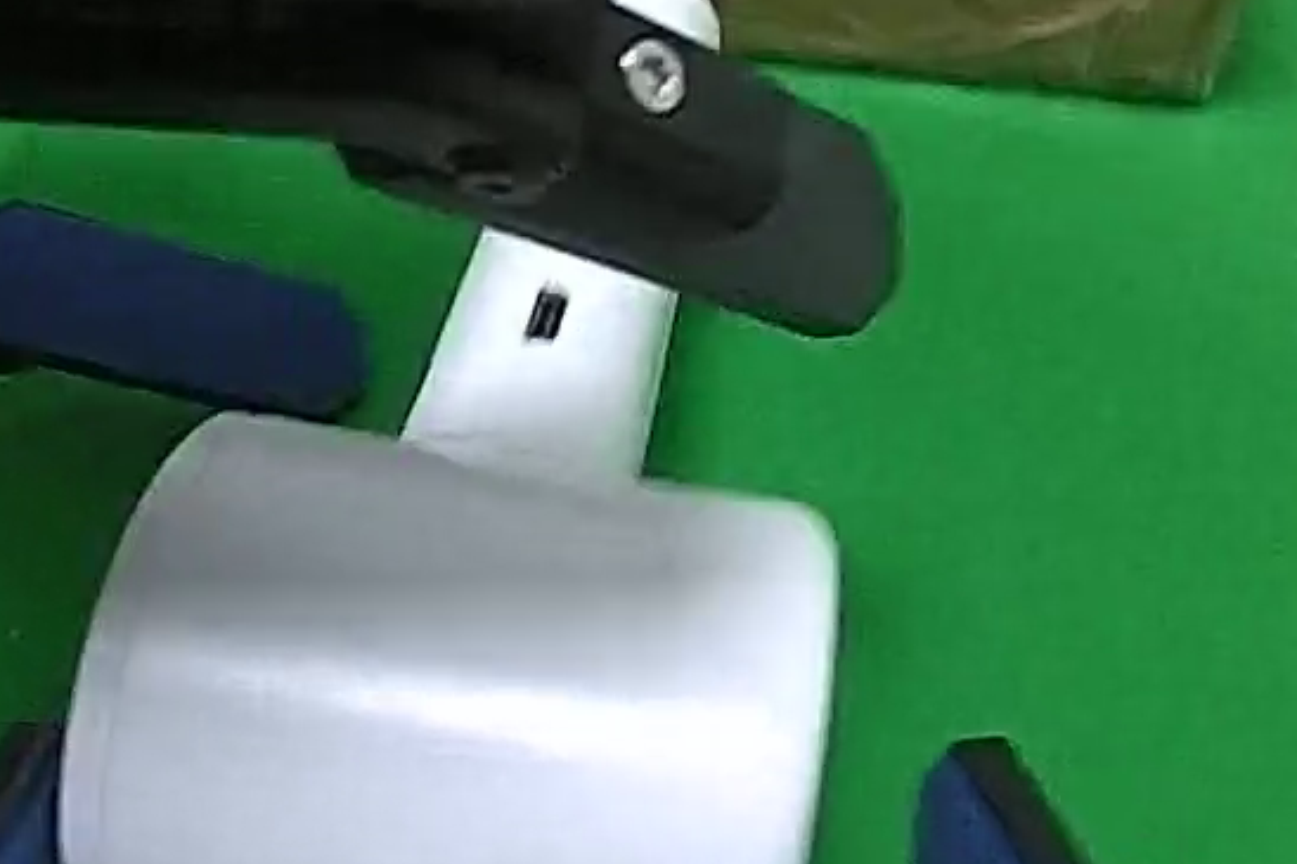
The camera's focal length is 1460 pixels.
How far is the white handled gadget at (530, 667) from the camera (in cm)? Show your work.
True size ≈ 5.7 cm
Edge pixels: (107, 586), (828, 724)
Size in the image = √((828 − 107)² + (724 − 586)²) = 734 px
Depth = focal length × true size ÷ size in the image = 1460 × 5.7 ÷ 734 = 11.3 cm
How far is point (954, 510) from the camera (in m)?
0.175
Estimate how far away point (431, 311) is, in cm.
20.1
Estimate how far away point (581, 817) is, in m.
0.105
